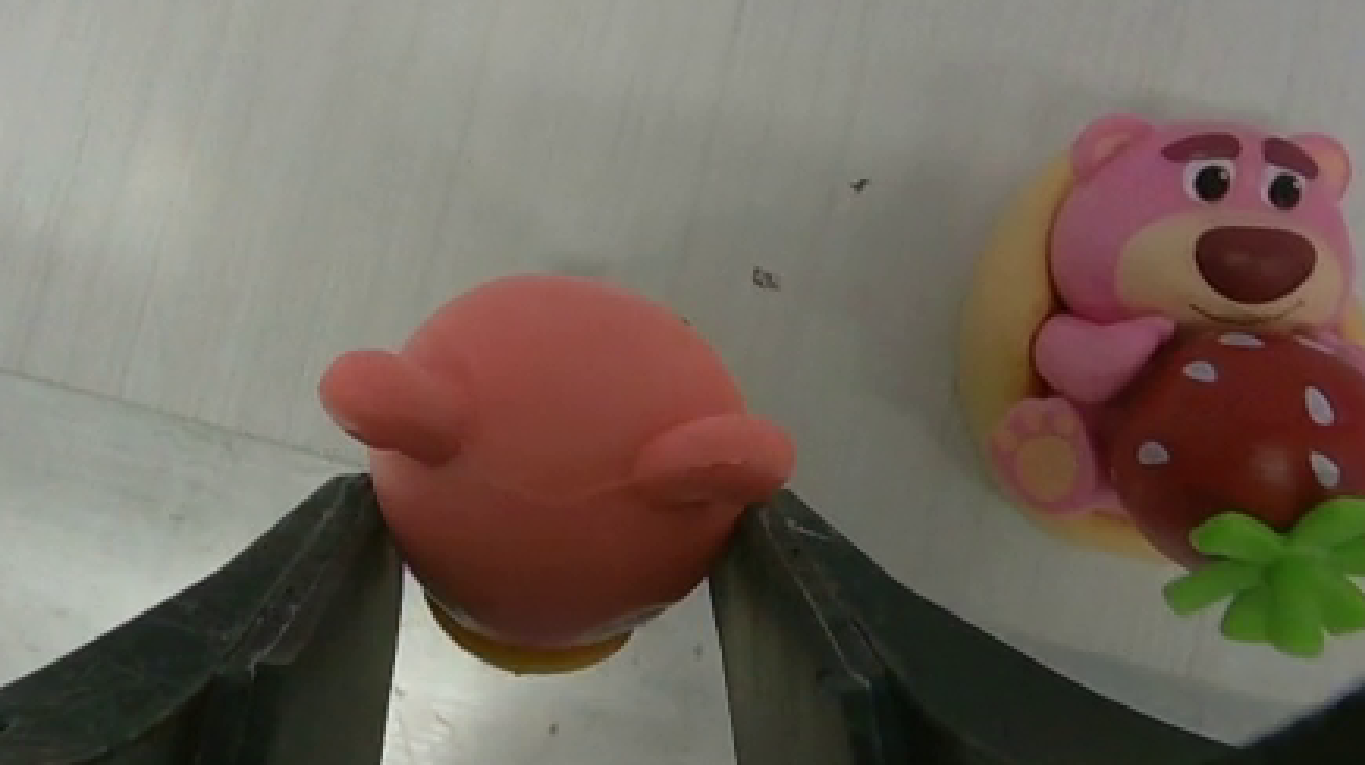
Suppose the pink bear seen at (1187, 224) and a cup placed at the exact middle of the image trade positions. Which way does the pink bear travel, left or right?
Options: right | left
left

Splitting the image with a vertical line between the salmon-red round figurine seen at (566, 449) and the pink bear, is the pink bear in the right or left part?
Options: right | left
right

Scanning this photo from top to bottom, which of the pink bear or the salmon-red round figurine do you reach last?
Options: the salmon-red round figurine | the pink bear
the salmon-red round figurine

